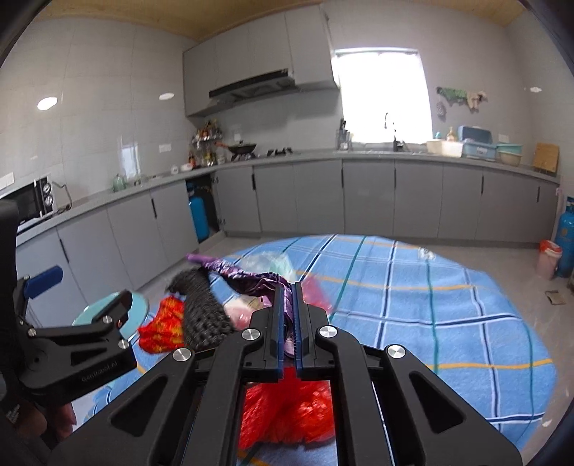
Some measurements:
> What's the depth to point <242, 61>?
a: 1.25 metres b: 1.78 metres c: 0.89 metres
b
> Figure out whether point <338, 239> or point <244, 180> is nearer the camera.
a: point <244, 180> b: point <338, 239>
b
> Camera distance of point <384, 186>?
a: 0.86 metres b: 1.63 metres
b
